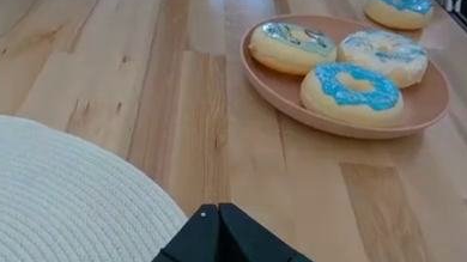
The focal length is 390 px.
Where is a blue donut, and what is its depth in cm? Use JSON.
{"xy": [380, 98], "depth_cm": 30.5}
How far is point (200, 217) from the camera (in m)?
0.095
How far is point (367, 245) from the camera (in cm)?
25.2
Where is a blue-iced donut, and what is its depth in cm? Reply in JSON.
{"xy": [351, 92], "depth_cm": 30.7}
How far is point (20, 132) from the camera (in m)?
0.297
